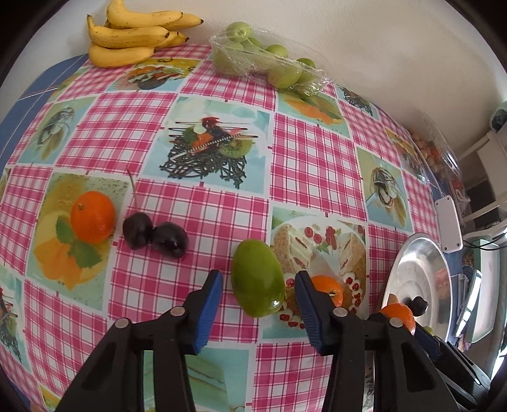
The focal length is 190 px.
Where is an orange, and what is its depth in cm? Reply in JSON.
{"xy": [92, 213], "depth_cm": 10.0}
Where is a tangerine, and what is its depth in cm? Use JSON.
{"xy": [396, 309], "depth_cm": 10.0}
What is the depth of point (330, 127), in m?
0.235
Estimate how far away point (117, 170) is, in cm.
14.3
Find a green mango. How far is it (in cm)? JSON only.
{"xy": [256, 272], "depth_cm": 12.2}
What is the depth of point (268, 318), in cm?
14.3
